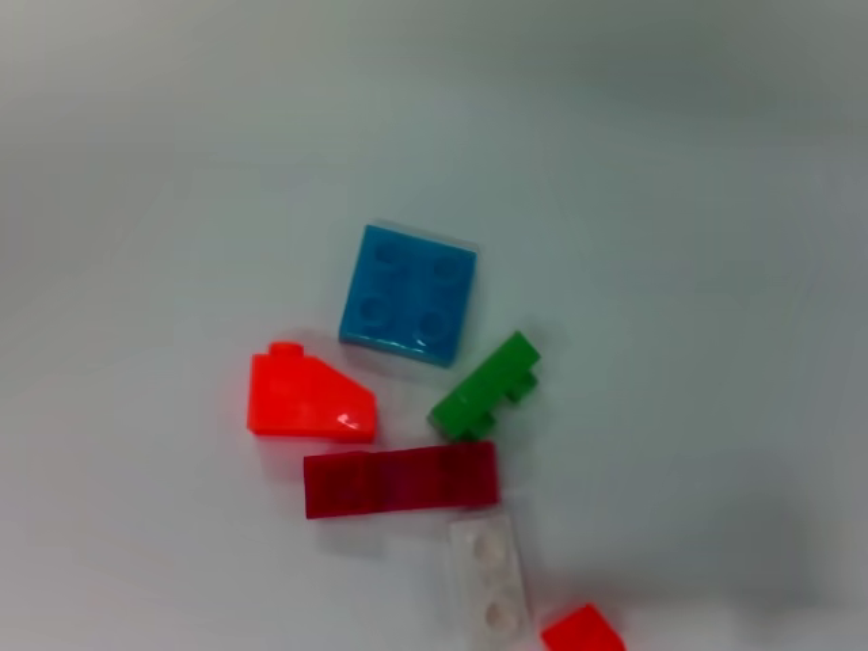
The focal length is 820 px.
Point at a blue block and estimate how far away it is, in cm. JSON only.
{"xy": [410, 293], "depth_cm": 21.6}
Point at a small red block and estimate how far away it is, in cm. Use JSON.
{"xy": [582, 629], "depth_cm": 20.4}
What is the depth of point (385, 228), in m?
0.230
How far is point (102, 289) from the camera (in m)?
0.218
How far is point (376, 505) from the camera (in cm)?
20.3
